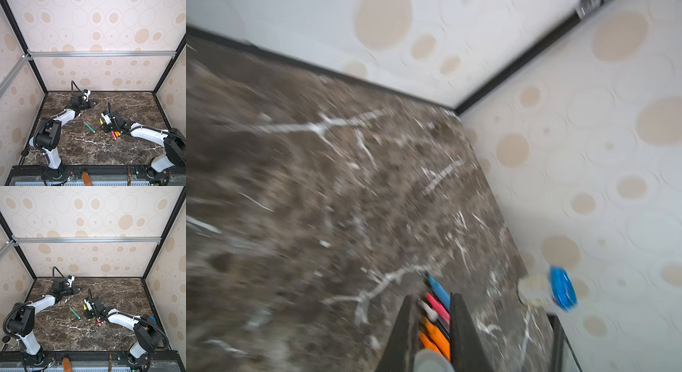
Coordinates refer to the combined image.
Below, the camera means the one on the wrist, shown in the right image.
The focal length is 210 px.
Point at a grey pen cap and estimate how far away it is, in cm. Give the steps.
Location: (432, 363)
Endpoints: (414, 361), (449, 361)
Size in the image = 449 - 414 = 35 px
True size ~ 1.1 cm
Distance = focal length * true size / size in the image = 210 * 1.1 / 35 = 6.6 cm
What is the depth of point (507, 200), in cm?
72.9
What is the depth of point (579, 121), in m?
0.586
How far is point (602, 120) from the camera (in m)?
0.559
